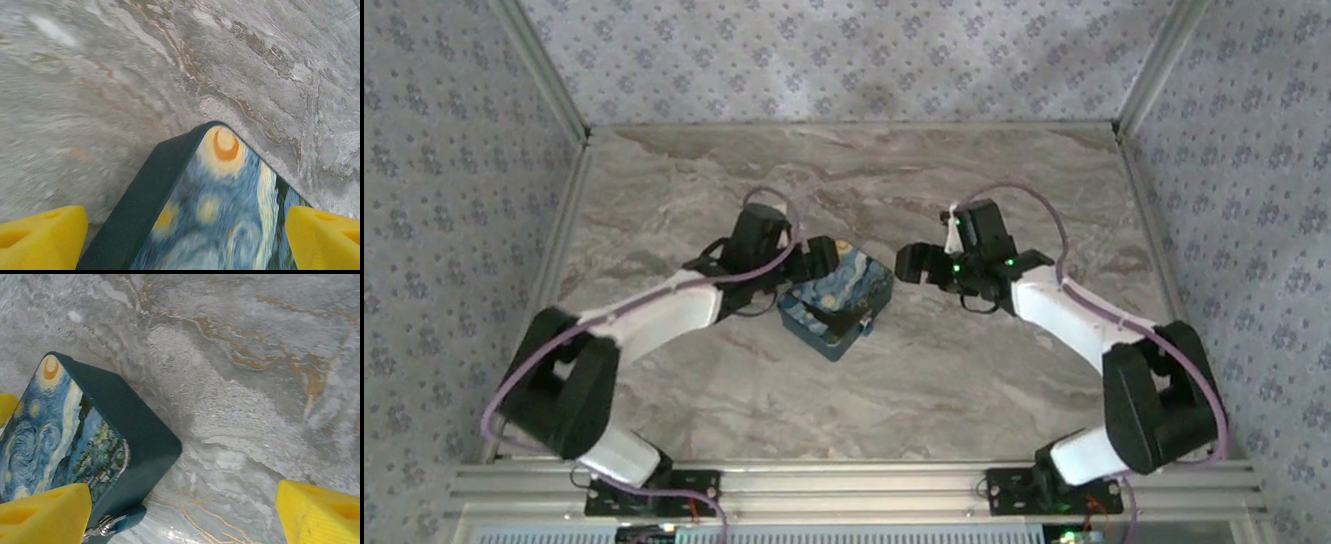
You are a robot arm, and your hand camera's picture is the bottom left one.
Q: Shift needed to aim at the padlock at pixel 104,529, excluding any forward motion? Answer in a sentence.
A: Translate 63 millimeters to the left and 92 millimeters down.
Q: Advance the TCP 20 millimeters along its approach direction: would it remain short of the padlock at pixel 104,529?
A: yes
